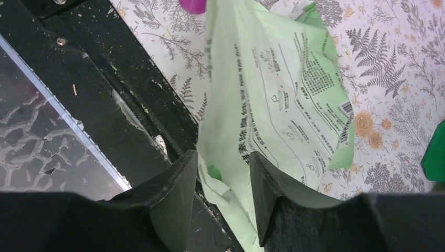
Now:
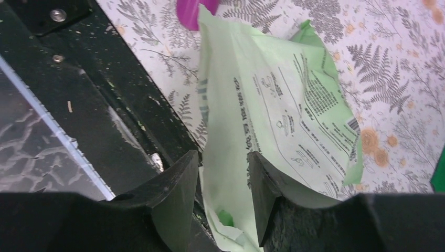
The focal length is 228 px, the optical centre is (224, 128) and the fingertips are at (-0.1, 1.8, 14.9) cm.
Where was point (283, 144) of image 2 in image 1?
[276, 117]
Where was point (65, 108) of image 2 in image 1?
[70, 91]
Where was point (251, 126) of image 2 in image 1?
[247, 95]
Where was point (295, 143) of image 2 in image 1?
[288, 119]
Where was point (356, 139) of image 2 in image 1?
[349, 121]
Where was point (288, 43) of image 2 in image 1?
[291, 21]
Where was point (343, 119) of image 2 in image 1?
[338, 102]
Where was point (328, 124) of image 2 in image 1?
[322, 104]
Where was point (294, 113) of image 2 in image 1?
[290, 90]
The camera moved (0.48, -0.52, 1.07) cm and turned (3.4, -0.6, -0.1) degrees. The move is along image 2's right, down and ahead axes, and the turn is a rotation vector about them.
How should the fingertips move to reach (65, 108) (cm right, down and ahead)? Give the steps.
Same point in image 1: (70, 91)
Lens distortion: small
Without the rotation = (70, 91) rotated by (-3.4, 0.6, 0.1) degrees = (75, 105)
Shift in x = 75 − 65 = 10 px
Pixels from centre = 75 − 224 = -149 px
Depth = (focal length × move right − pixels from centre × move ahead) ÷ shift = (228 × 0.48 − (-149) × 1.07) ÷ 10 = (109.44 − (-159.43)) ÷ 10 = 268.87 ÷ 10 = 26.9 cm
Right of the camera ≈ -19.0 cm
Down from the camera ≈ -2.4 cm
From the fingertips = (right, down, depth) − fingertips = (-19.0, -2.4, 26.9) − (-0.1, 1.8, 14.9) = (-18.9, -4.2, 12.0) cm
If I closed now, would that point be between the fingertips? no
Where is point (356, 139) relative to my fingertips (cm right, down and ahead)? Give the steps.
Same point in image 1: (349, 121)
Lens distortion: small
Without the rotation = (349, 121) rotated by (-3.4, 0.6, 0.1) degrees = (352, 135)
Shift in x = 352 − 356 = -4 px, too small to triangulate
Estimated depth ≈ 29.0 cm
Right of the camera ≈ 17.0 cm
Down from the camera ≈ 1.4 cm
From the fingertips = (right, down, depth) − fingertips = (17.0, 1.4, 29.0) − (-0.1, 1.8, 14.9) = (17.1, -0.4, 14.1) cm
If I closed now, would that point be between the fingertips? no
